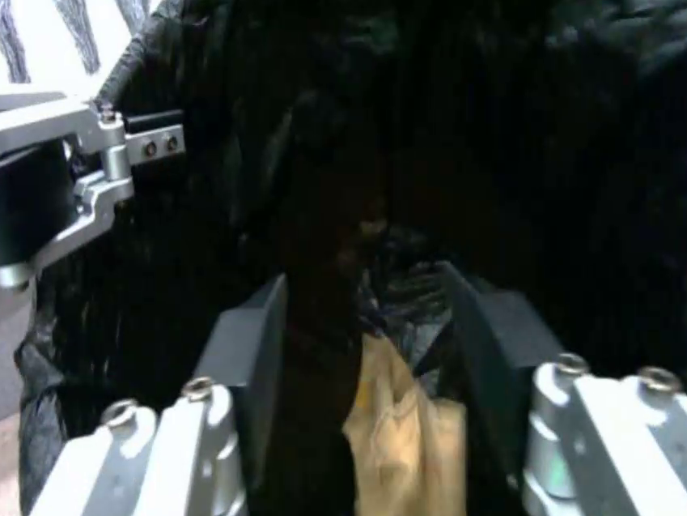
**Question:** how far is pixel (10,58) from pixel (52,64) in real life
(Unit: centimeters) Return JSON.
**Answer:** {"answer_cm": 3.1}

**Question:** how far is pixel (1,58) from pixel (142,121) in real life
(Unit: centimeters) Return JSON.
**Answer:** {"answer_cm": 28.4}

**Question:** how far is pixel (256,40) from pixel (68,11) in real life
(Unit: centimeters) Return JSON.
**Answer:** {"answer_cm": 26.1}

